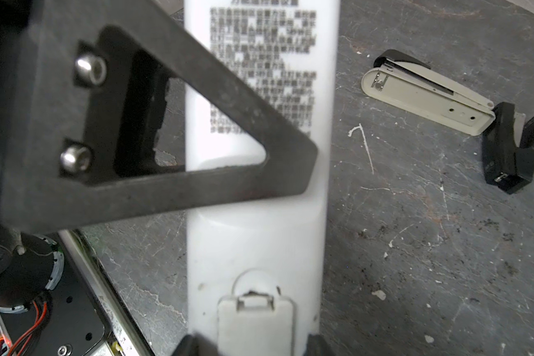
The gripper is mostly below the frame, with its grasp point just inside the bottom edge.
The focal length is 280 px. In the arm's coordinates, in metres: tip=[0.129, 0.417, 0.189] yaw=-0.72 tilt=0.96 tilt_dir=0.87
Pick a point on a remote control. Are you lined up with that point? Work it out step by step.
Remote control: pixel (260, 232)
Spot straight below the gripper: (249, 348)
Offset right in the picture ≈ 0.004 m
Offset up in the picture ≈ 0.029 m
Picture right, in the arm's axes = (cos(yaw), sin(yaw)) = (cos(-0.72), sin(-0.72)) = (0.752, -0.659)
Picture up, in the arm's axes = (-sin(yaw), cos(yaw)) = (0.659, 0.752)
Move = offset right · picture right + offset up · picture up = 0.004 · (0.752, -0.659) + 0.029 · (0.659, 0.752) = (0.022, 0.019) m
New position = tip + move = (0.129, 0.417) + (0.022, 0.019) = (0.151, 0.436) m
Length of the move = √(0.022² + 0.019²) = 0.029 m
Lined up (within 0.02 m)? 0.029 ≥ 0.02, so no
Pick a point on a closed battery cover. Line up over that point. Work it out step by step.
Closed battery cover: pixel (255, 326)
Spot straight below the gripper: (249, 348)
Offset right in the picture ≈ 0.002 m
Offset up in the picture ≈ 0.005 m
Picture right, in the arm's axes = (cos(yaw), sin(yaw)) = (cos(-0.72), sin(-0.72)) = (0.752, -0.659)
Picture up, in the arm's axes = (-sin(yaw), cos(yaw)) = (0.659, 0.752)
Move = offset right · picture right + offset up · picture up = 0.002 · (0.752, -0.659) + 0.005 · (0.659, 0.752) = (0.005, 0.002) m
New position = tip + move = (0.129, 0.417) + (0.005, 0.002) = (0.134, 0.419) m
Length of the move = √(0.005² + 0.002²) = 0.005 m
Lined up before the move (within 0.02 m)? 0.005 < 0.02, so yes
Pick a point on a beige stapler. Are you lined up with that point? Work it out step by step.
Beige stapler: pixel (426, 98)
Spot straight below the gripper: (249, 348)
Offset right in the picture ≈ 0.220 m
Offset up in the picture ≈ 0.258 m
Picture right, in the arm's axes = (cos(yaw), sin(yaw)) = (cos(-0.72), sin(-0.72)) = (0.752, -0.659)
Picture up, in the arm's axes = (-sin(yaw), cos(yaw)) = (0.659, 0.752)
Move = offset right · picture right + offset up · picture up = 0.220 · (0.752, -0.659) + 0.258 · (0.659, 0.752) = (0.335, 0.049) m
New position = tip + move = (0.129, 0.417) + (0.335, 0.049) = (0.464, 0.466) m
Length of the move = √(0.335² + 0.049²) = 0.339 m
Lined up (within 0.02 m)? 0.339 ≥ 0.02, so no
